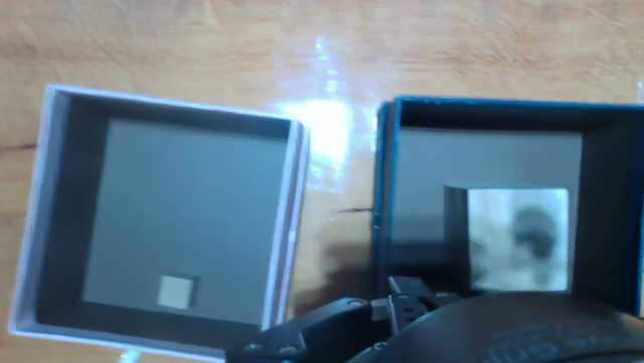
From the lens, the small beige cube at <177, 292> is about 12.1 in away.
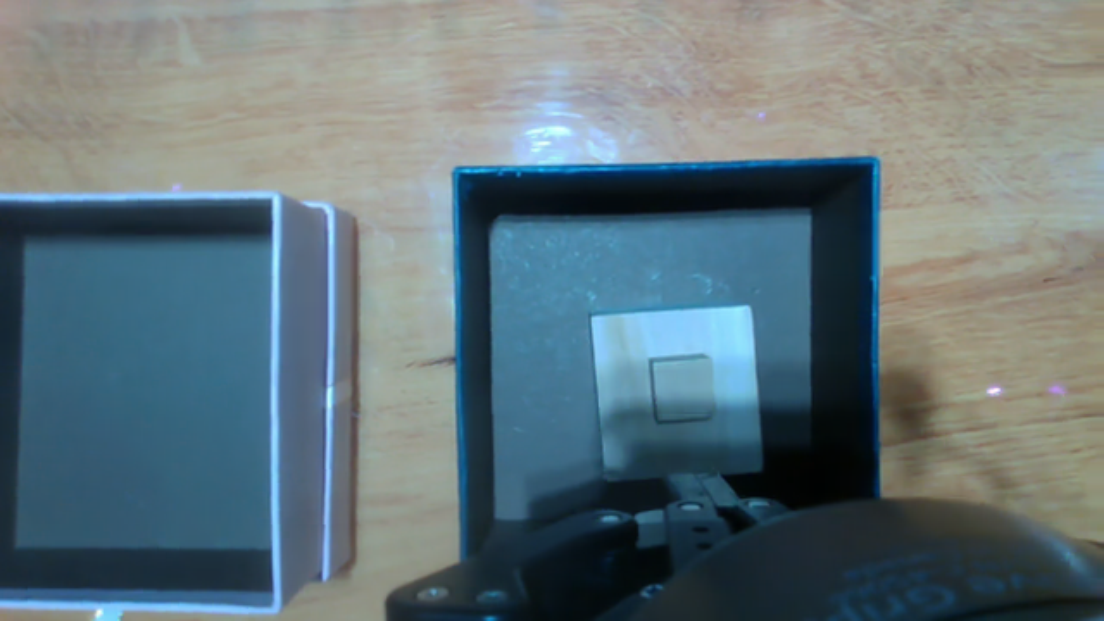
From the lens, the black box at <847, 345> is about 11.7 in away.
